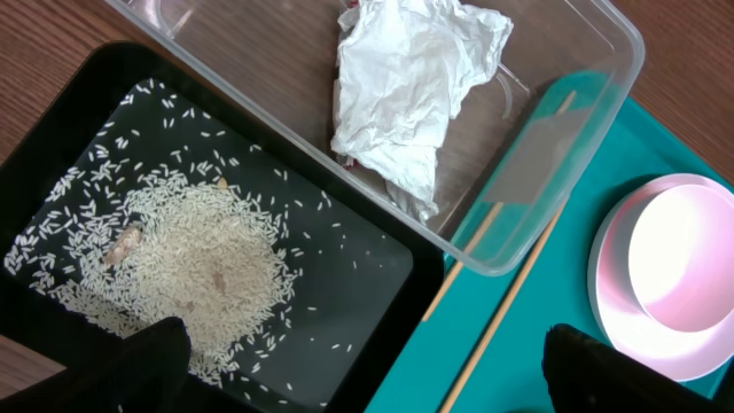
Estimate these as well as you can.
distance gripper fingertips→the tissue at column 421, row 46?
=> about 220 mm
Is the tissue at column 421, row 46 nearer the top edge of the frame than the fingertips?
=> yes
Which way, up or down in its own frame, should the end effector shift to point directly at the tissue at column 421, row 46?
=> up
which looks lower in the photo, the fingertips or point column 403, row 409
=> point column 403, row 409
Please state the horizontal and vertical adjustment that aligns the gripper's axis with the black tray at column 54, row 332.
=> left 205 mm, down 106 mm
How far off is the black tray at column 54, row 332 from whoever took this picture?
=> about 239 mm
